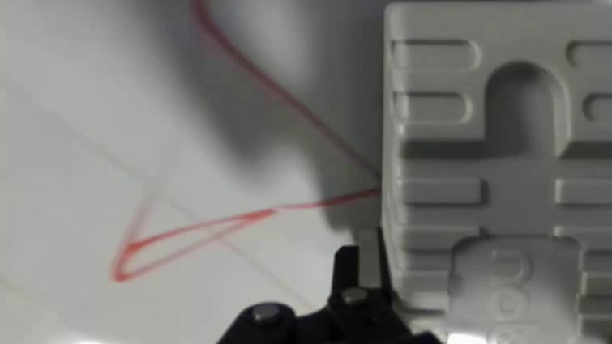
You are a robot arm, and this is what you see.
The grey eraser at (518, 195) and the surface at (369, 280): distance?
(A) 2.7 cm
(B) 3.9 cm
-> (B) 3.9 cm
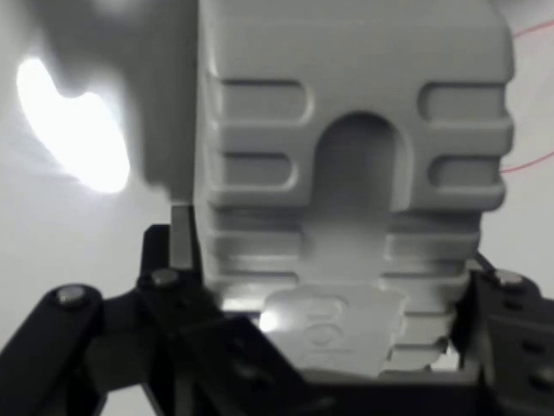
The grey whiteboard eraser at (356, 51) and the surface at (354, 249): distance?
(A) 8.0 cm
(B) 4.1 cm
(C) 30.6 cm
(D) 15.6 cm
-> (B) 4.1 cm
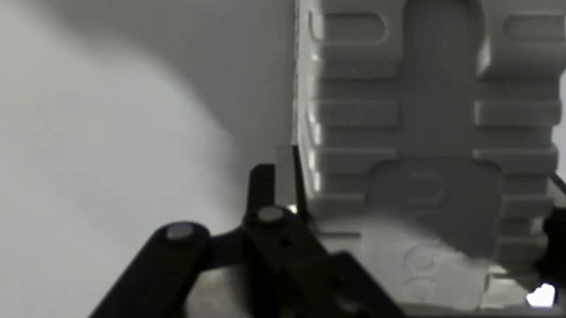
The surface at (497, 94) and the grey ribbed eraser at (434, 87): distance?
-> 1.4 cm
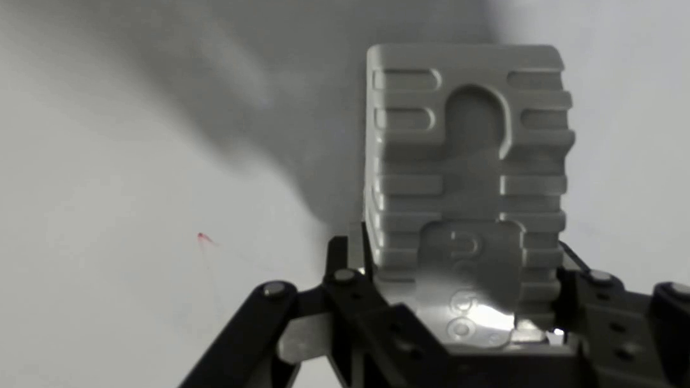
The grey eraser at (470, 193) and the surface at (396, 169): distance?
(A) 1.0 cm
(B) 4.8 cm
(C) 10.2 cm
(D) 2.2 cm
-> (D) 2.2 cm
